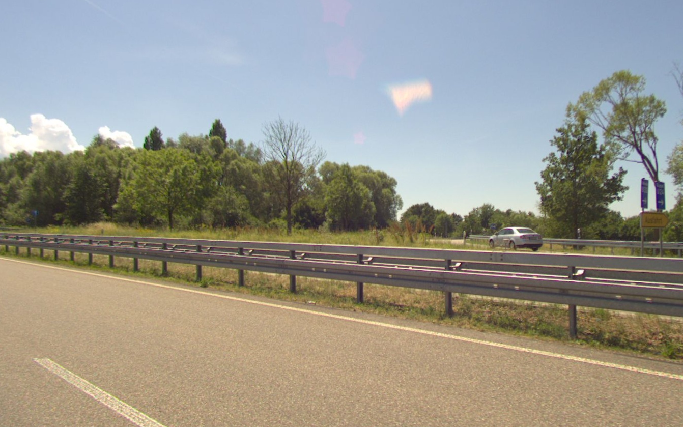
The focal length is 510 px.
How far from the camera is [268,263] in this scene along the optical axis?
11.0 m

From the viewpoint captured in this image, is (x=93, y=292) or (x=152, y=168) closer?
(x=93, y=292)

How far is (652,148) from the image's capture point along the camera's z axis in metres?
27.2

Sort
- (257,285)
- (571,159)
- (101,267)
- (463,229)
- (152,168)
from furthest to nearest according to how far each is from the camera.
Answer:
(152,168)
(571,159)
(463,229)
(101,267)
(257,285)

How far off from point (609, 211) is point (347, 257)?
29.4 m

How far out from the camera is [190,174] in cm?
5370

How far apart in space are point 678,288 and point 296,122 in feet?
120

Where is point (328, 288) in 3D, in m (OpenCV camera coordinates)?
(-0.26, 1.52, 10.60)

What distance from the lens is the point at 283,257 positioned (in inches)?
416

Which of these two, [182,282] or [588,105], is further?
[588,105]

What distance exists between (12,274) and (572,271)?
49.4ft

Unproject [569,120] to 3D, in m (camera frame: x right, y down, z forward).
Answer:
(13.09, -5.18, 28.42)

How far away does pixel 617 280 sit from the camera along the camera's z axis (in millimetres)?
5868

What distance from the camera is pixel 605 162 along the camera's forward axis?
30386mm

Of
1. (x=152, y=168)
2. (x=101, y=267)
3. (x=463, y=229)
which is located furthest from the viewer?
(x=152, y=168)

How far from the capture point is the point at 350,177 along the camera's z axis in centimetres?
6395

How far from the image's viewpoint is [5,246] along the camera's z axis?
1105 inches

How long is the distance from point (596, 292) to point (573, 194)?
29.3 meters

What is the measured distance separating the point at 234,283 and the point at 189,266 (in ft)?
12.6

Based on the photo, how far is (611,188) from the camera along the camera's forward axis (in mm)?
31975

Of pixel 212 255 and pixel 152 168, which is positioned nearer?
pixel 212 255

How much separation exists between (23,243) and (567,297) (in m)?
25.4

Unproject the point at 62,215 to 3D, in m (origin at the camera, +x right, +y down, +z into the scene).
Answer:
(-42.90, 0.29, 81.17)
